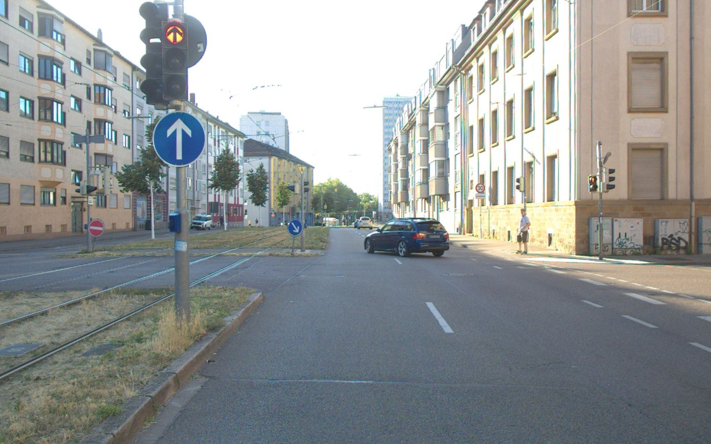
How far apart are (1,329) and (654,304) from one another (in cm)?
1037

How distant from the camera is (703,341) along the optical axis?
27.1 ft

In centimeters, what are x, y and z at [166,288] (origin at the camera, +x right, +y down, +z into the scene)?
(-376, 126, 1289)

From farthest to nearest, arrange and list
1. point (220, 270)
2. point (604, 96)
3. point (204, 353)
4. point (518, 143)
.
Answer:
point (518, 143)
point (604, 96)
point (220, 270)
point (204, 353)

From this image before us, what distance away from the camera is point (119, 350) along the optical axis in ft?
21.9

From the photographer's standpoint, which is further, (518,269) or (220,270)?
(518,269)

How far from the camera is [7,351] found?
6912mm

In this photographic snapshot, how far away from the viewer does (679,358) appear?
7.21 metres

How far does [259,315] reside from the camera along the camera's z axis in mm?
9664

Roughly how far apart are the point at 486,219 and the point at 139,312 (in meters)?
32.1

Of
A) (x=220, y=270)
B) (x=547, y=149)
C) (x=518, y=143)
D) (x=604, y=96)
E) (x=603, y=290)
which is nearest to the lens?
(x=603, y=290)

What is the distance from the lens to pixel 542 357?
23.6ft

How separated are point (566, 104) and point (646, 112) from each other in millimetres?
3024

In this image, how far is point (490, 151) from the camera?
38735mm

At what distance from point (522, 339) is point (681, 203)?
20102 millimetres

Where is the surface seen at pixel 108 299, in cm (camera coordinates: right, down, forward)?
(-443, 132, 1161)

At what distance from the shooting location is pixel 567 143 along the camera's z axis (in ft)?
85.9

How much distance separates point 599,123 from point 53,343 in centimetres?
2254

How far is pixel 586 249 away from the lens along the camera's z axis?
25.1 m

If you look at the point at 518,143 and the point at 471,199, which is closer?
the point at 518,143

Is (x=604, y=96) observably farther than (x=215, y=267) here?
Yes

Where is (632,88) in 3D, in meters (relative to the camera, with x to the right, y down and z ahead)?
(10.87, -5.01, 25.41)

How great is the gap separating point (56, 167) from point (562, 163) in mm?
34851
